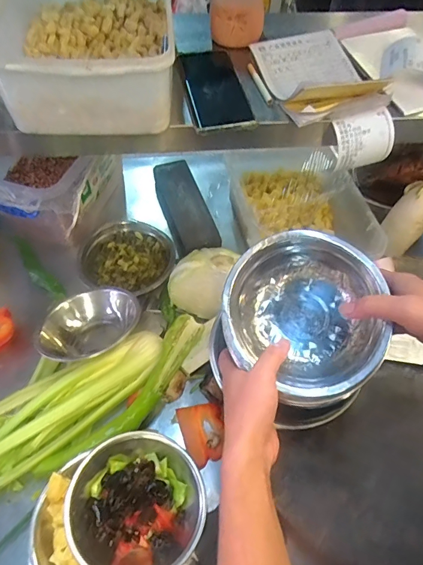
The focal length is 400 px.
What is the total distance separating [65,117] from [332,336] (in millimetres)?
381

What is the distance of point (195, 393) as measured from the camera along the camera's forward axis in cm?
62.1

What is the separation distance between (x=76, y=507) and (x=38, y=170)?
56.9cm

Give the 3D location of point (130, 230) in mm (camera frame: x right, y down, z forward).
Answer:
(-148, -95, 731)

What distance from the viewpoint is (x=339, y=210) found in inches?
31.05

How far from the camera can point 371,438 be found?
0.509m

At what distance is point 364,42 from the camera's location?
0.607 m

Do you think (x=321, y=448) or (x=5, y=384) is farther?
(x=5, y=384)

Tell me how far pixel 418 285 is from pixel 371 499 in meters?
0.268

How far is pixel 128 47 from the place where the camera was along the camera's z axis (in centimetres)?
50.4

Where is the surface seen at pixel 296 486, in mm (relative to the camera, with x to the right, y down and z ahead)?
(102, 243, 475)

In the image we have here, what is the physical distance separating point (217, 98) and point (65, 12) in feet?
0.787

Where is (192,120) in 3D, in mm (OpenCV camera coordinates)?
(-24, -202, 497)

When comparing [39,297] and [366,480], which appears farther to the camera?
[39,297]

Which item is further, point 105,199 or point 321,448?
point 105,199

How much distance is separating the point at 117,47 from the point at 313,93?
0.859 feet

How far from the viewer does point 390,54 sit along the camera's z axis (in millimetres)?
546

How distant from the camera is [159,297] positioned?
0.685m

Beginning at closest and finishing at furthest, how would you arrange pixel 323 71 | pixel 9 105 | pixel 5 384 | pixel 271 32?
pixel 9 105 < pixel 323 71 < pixel 5 384 < pixel 271 32

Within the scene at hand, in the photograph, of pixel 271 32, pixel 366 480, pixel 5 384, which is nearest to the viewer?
pixel 366 480

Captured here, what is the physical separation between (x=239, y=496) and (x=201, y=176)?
693 millimetres

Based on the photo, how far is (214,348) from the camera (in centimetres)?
49.6

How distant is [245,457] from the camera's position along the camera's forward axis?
34.1 centimetres
